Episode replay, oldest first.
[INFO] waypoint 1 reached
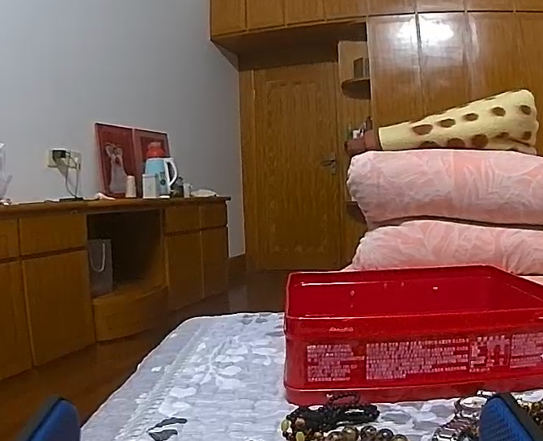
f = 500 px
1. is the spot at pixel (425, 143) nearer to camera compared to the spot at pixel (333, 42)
yes
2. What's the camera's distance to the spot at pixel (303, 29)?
approximately 12.6 ft
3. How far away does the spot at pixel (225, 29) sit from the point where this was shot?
approximately 13.0 ft
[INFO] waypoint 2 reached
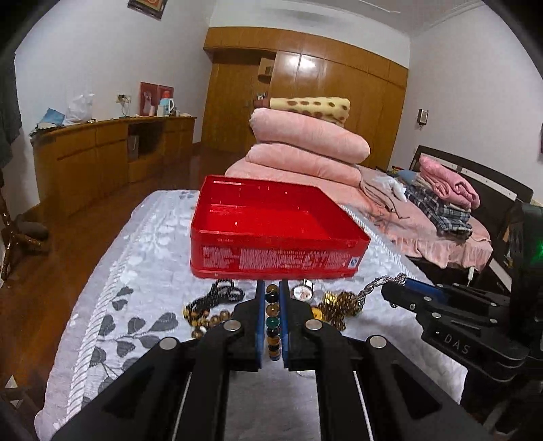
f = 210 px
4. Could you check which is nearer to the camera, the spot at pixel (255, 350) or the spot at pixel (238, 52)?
the spot at pixel (255, 350)
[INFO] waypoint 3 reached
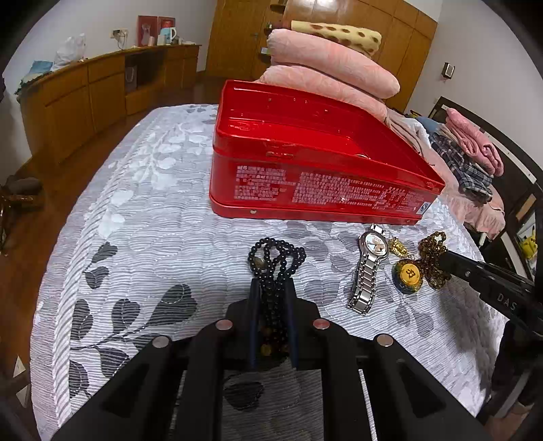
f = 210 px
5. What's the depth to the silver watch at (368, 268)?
approximately 0.5 ft
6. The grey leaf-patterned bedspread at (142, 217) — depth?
approximately 0.5 ft
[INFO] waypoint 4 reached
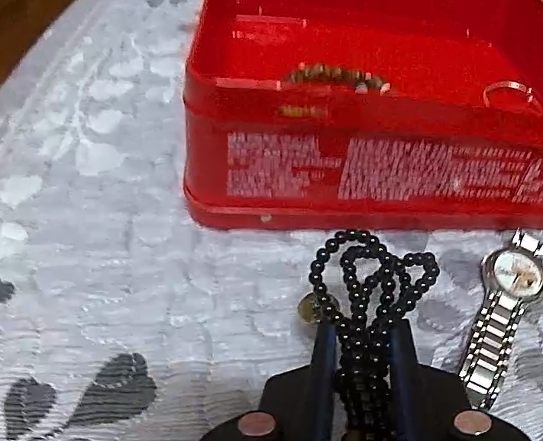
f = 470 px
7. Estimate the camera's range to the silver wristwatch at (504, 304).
approximately 0.5 ft
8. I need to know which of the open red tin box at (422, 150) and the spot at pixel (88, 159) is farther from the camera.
the spot at pixel (88, 159)
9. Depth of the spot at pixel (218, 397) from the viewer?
approximately 0.5 ft
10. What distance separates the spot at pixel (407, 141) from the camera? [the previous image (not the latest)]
approximately 2.4 ft
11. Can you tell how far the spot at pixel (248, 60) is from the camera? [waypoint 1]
approximately 14.6 ft
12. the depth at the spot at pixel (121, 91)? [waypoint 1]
approximately 9.5 ft
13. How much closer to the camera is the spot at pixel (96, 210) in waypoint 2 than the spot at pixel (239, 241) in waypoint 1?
10.7 ft
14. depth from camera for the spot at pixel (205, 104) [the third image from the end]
approximately 11.2 ft
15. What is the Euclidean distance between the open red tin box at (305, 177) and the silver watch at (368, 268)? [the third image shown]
approximately 0.3 ft
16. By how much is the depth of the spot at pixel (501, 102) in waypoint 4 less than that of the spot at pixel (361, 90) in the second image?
7.6 ft
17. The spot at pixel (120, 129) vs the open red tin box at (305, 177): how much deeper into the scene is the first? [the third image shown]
approximately 3.2 ft
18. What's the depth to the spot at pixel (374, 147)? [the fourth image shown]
approximately 0.5 ft
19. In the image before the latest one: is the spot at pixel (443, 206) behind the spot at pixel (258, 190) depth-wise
yes
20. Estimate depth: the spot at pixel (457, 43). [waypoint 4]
approximately 1.2 ft
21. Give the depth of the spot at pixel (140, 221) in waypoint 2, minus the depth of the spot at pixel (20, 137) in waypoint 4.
0.3 ft
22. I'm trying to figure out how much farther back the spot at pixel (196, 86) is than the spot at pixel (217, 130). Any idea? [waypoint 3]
approximately 6.6 ft
